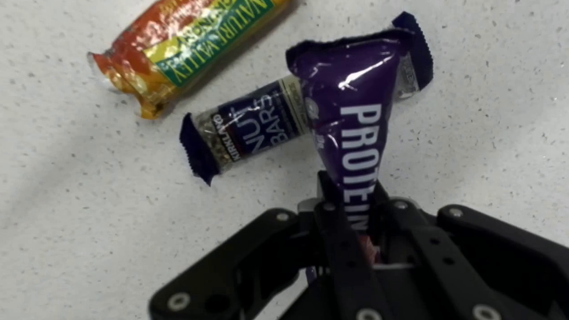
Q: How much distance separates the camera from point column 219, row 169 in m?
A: 0.212 m
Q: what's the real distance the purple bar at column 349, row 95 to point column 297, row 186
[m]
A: 0.122 m
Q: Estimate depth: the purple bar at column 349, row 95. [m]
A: 0.117 m
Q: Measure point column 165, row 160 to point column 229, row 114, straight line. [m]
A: 0.059 m
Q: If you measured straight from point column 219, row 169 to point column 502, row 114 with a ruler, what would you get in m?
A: 0.191 m
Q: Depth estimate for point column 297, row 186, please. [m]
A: 0.230 m
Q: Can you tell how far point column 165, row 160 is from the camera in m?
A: 0.217 m
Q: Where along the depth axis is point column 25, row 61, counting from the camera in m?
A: 0.189 m
